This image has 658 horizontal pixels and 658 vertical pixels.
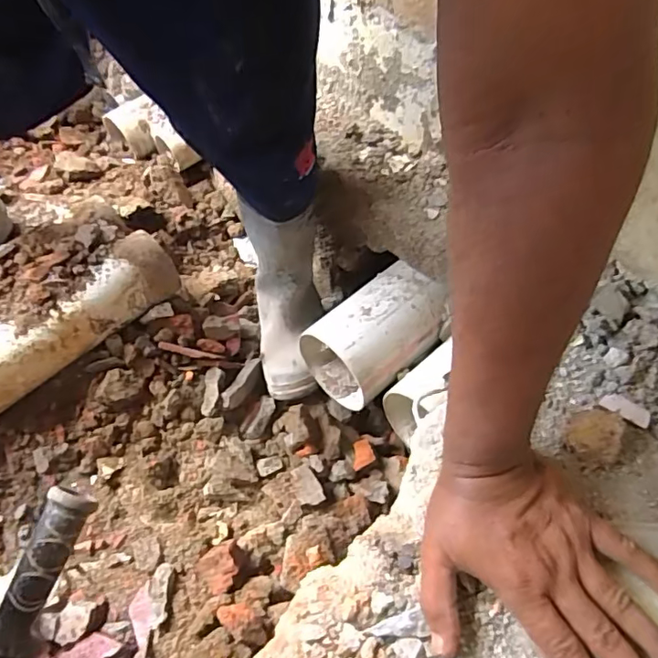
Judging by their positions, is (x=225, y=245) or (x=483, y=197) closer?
(x=483, y=197)

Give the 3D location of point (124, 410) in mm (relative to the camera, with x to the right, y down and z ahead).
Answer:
(-309, 124, 817)

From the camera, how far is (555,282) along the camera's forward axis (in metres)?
0.258

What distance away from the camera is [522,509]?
1.119 ft

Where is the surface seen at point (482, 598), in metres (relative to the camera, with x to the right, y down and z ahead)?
(0.101, 0.178, 0.357)

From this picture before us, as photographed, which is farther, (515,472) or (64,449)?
(64,449)

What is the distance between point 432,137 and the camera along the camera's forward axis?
770 millimetres

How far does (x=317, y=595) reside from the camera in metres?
0.395

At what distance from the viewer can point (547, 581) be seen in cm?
32.4

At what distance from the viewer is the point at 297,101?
65.0 centimetres

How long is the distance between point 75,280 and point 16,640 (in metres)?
0.496

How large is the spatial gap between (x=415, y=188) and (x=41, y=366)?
1.933 ft

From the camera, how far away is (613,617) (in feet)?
1.043

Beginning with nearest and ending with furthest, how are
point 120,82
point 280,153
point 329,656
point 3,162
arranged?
point 329,656, point 280,153, point 3,162, point 120,82

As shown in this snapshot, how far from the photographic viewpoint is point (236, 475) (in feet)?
2.548

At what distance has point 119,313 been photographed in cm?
81.9

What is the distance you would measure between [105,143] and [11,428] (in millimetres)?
724

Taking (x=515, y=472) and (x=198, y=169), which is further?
(x=198, y=169)

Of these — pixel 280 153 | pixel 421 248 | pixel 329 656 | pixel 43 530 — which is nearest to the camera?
pixel 329 656

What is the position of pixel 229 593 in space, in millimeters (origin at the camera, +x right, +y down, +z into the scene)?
(-123, 328, 669)

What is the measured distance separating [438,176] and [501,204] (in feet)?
1.787

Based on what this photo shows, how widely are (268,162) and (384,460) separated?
0.476 m

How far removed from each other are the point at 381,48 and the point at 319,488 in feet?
2.039
